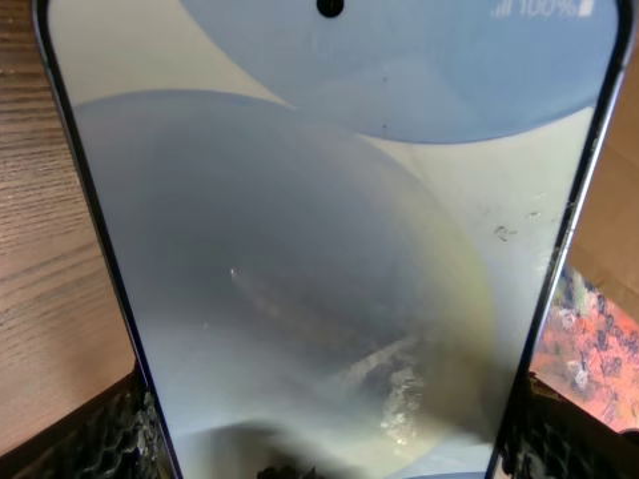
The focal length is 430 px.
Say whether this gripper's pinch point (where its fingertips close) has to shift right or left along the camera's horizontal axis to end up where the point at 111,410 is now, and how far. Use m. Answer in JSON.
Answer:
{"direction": "left", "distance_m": 0.039}

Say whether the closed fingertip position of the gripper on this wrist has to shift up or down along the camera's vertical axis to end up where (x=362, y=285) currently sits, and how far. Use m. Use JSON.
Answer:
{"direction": "up", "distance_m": 0.026}

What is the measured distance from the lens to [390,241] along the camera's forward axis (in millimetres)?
72

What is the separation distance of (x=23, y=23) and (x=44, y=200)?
0.218 feet

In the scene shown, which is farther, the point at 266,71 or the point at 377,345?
the point at 377,345

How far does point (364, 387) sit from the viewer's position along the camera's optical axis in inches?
3.46

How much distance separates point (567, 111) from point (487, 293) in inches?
1.30

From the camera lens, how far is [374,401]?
0.294 feet

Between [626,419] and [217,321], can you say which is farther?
[626,419]

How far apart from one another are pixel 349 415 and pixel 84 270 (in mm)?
164

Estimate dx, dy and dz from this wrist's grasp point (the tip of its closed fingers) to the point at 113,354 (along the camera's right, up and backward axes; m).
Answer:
(-0.135, -0.040, -0.186)

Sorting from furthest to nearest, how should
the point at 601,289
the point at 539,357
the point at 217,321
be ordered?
the point at 539,357 → the point at 601,289 → the point at 217,321

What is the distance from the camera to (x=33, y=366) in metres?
0.235

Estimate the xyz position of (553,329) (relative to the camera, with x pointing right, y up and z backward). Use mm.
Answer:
(509, -196, -914)

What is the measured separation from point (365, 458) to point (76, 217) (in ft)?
0.489

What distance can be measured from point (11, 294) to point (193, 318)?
0.152 metres

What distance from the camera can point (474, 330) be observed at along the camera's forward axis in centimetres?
8.0

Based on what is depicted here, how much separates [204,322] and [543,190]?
6.3 centimetres

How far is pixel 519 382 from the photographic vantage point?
0.085m

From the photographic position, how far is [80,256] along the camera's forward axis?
0.649 ft

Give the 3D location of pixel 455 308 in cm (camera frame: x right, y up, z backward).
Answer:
(2.5, -1.3, -7.8)

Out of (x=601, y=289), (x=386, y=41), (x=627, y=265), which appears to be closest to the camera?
(x=386, y=41)

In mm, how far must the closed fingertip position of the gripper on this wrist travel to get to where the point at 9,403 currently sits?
238

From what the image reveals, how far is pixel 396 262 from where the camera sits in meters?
0.074

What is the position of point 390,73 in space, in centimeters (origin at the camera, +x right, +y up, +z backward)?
(1.0, 2.3, -6.0)

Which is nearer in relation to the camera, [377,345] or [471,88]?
[471,88]

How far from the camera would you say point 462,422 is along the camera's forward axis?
91mm
